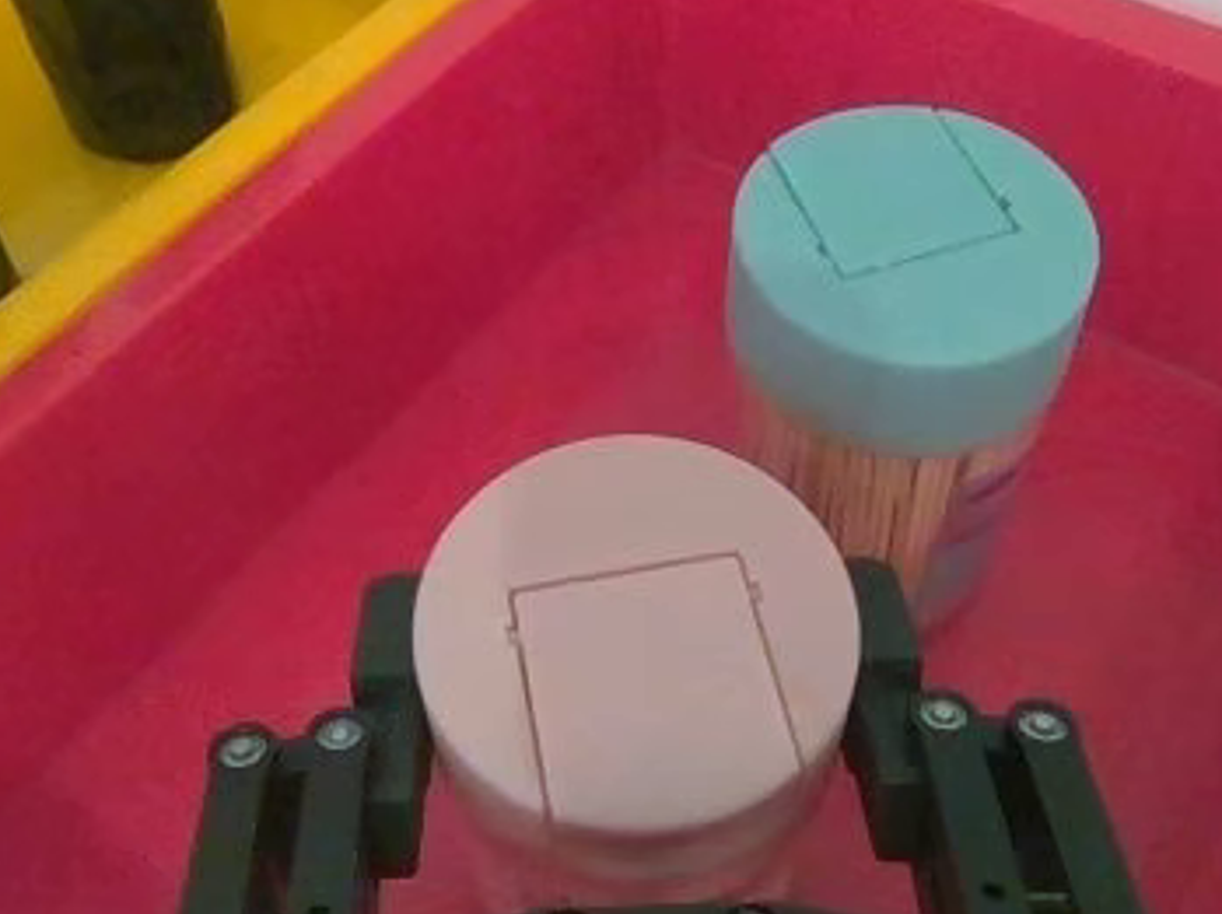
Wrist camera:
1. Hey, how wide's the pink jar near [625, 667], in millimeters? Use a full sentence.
The span of the pink jar near [625, 667] from edge to edge is 46 mm.
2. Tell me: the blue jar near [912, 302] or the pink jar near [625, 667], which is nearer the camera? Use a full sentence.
Looking at the blue jar near [912, 302] and the pink jar near [625, 667], what sits nearer the lens is the pink jar.
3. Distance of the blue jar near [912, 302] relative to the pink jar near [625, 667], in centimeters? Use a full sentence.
As the crow flies, the pink jar near [625, 667] to the blue jar near [912, 302] is 6.6 cm.
